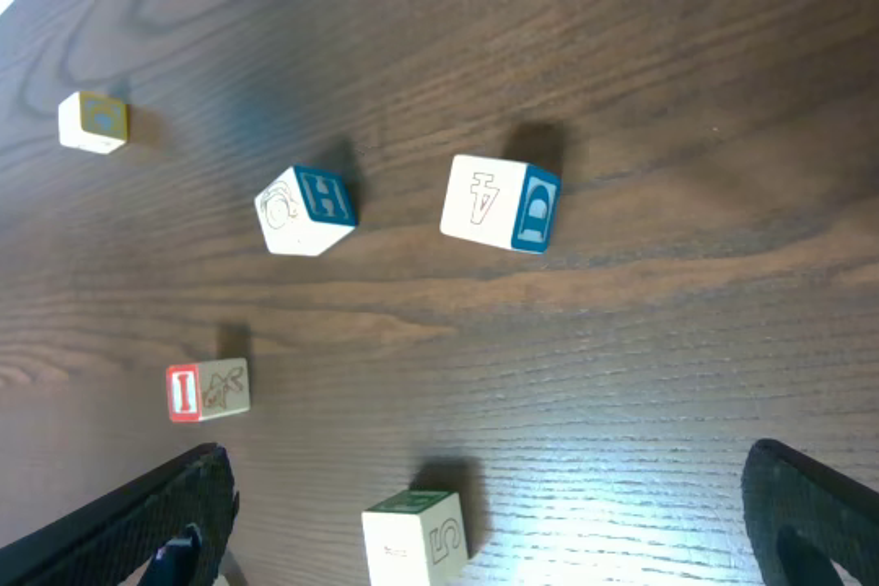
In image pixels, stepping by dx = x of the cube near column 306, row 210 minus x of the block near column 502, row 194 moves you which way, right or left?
Left
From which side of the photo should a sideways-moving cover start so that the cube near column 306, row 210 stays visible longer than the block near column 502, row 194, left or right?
Right
